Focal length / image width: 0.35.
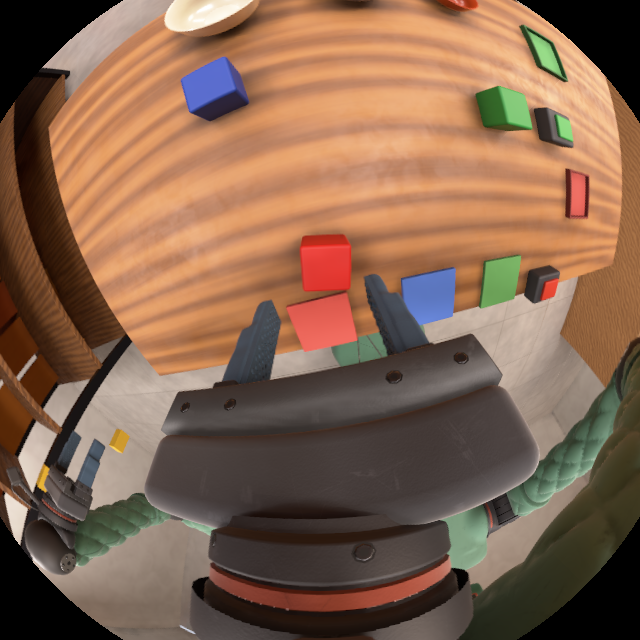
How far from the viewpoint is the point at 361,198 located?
9.64 inches

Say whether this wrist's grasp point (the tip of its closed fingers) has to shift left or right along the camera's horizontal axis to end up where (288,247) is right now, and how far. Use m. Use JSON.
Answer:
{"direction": "left", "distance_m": 0.041}

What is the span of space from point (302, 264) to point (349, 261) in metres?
0.05

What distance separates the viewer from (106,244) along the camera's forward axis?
24.7cm

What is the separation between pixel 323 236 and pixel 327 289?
6.6 cm

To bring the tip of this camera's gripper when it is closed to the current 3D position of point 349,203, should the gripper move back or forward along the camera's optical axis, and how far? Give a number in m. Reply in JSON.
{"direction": "forward", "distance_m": 0.097}

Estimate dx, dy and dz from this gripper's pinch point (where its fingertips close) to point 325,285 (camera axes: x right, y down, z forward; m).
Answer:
(0.006, -0.025, 0.099)

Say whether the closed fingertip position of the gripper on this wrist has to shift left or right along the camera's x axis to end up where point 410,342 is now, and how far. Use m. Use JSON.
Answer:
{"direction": "right", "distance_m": 0.035}

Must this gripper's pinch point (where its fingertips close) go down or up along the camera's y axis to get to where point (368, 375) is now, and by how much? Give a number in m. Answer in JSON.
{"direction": "down", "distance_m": 0.029}

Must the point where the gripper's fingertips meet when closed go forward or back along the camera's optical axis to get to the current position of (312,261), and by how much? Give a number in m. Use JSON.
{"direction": "forward", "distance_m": 0.083}

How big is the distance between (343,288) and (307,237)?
2.97 inches

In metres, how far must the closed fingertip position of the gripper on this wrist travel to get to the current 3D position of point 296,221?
0.16

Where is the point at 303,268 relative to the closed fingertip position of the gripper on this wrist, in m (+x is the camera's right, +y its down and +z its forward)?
(-0.018, -0.042, 0.088)

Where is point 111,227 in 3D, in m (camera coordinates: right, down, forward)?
(-0.338, -0.150, 0.233)

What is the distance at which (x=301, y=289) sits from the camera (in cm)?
31.5

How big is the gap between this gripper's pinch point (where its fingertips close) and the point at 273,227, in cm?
16.2

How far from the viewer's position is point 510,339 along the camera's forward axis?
1445mm

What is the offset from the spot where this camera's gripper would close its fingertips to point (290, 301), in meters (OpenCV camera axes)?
(-0.043, -0.013, 0.173)

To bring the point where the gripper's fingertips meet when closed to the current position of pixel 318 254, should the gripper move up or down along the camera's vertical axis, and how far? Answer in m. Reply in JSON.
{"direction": "up", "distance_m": 0.055}

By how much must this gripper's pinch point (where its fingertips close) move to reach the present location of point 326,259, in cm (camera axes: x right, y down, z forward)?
(0.7, -5.1, 8.2)
